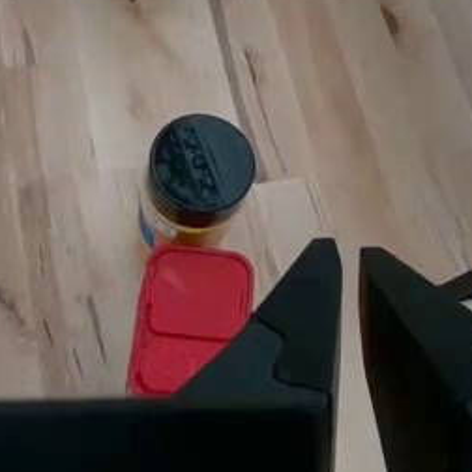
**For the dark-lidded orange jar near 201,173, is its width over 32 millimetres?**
yes

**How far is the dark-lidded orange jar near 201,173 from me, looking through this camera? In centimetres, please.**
Close to 25.1 centimetres.

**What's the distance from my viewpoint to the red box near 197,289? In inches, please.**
Depth: 10.3 inches.

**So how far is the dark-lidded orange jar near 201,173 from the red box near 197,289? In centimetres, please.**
That's roughly 5.1 centimetres.

